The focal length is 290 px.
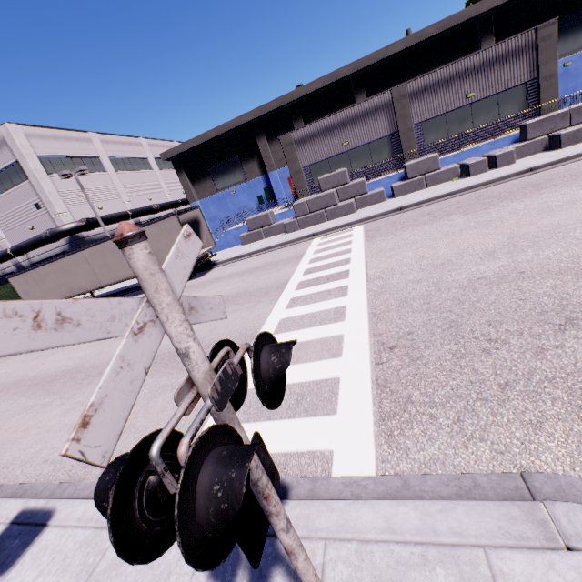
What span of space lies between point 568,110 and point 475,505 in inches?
871

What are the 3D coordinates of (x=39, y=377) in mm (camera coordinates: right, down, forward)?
(-9012, 3113, 10430)

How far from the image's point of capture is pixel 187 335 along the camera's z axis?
121 cm

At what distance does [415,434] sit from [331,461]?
1078mm

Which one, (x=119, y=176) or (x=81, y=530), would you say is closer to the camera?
(x=81, y=530)

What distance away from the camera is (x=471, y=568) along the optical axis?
83.8 inches

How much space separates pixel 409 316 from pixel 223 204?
3086 cm

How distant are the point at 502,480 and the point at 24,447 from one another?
28.7 feet

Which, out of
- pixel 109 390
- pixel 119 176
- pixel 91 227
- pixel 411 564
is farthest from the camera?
pixel 119 176

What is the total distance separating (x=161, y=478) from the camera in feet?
3.49

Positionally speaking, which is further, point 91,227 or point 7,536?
point 91,227

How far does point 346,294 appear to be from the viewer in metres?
8.15

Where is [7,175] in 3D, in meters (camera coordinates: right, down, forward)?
(-25.08, -10.19, 25.77)

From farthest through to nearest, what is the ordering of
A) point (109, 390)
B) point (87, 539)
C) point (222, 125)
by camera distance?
point (222, 125) > point (87, 539) > point (109, 390)

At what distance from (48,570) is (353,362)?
467 centimetres

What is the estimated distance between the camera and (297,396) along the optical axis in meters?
4.91

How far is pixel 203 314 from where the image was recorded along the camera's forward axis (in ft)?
5.02

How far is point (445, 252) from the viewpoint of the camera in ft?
28.0

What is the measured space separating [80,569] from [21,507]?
6.64 feet

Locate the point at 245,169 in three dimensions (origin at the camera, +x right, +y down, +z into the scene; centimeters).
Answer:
(-482, -1300, 3117)

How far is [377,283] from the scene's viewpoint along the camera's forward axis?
8102mm

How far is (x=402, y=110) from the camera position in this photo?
758 inches

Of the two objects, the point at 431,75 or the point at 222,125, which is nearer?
the point at 431,75
